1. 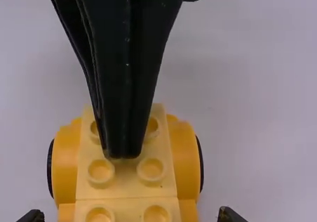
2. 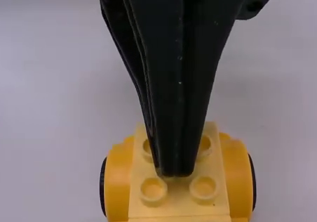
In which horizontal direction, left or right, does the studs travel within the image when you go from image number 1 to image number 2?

right

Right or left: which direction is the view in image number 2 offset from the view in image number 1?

left

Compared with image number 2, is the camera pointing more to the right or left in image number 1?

right

